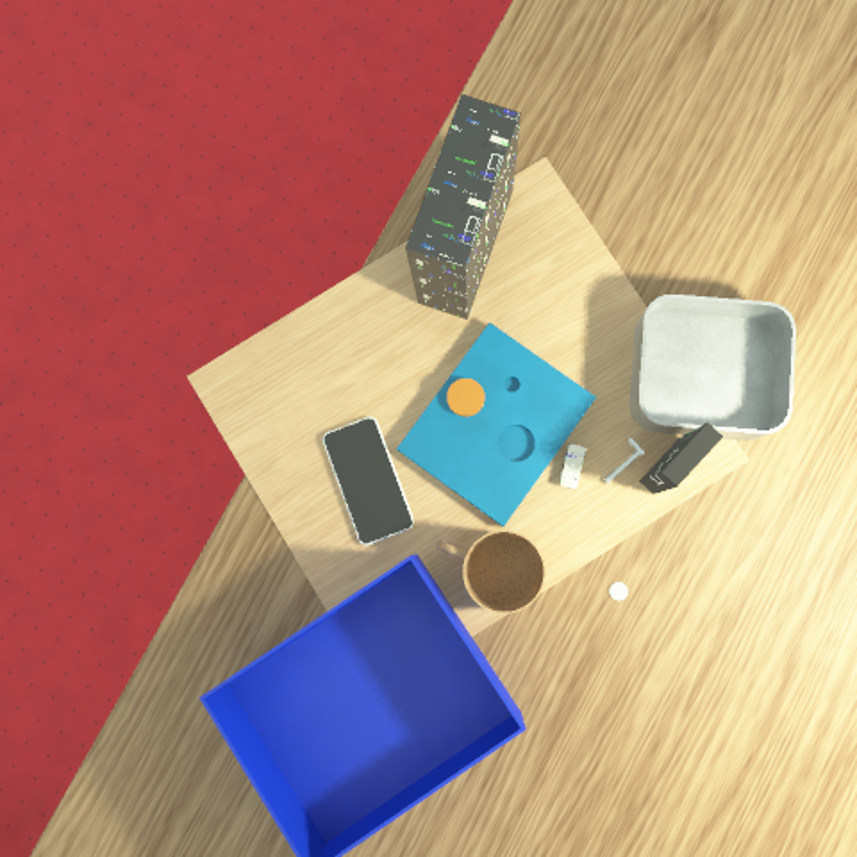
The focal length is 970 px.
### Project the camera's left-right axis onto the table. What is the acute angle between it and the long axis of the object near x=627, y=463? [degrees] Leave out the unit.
41

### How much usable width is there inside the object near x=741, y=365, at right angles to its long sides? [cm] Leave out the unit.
14.4

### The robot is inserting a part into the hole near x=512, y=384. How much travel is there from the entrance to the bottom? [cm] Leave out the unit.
1.0

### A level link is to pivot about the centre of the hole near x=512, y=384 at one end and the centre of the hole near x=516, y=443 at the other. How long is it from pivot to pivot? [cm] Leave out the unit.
7.0

